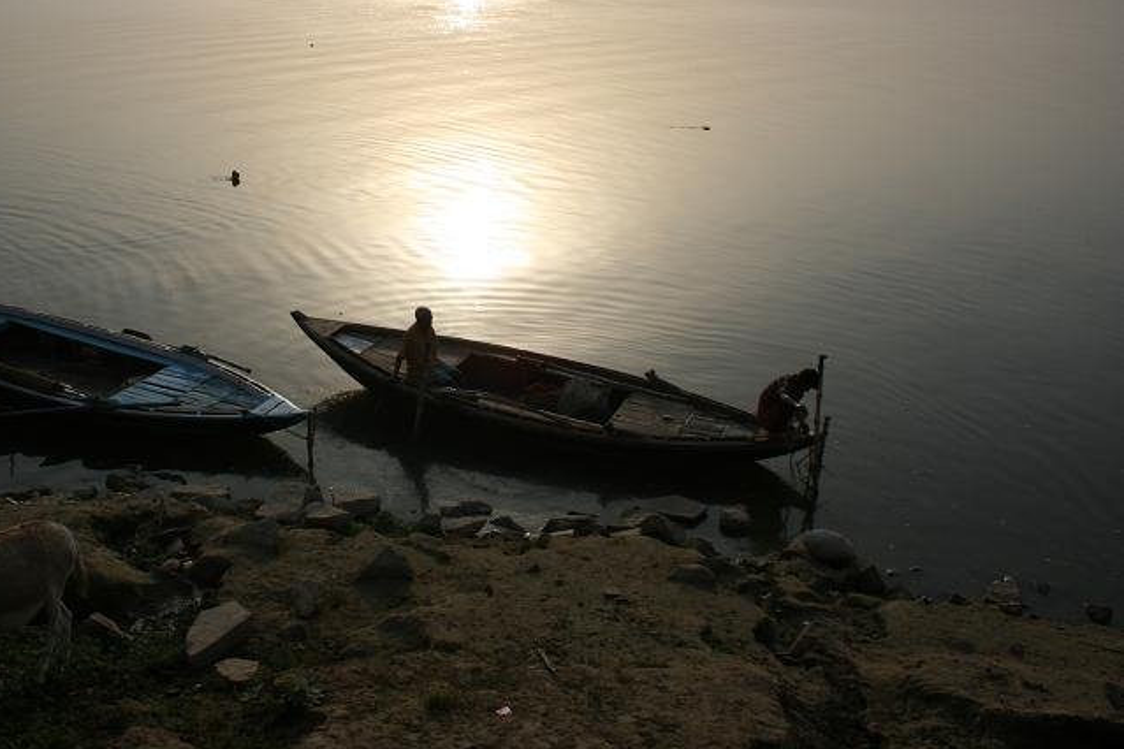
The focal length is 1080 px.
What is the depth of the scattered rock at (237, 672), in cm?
860.2
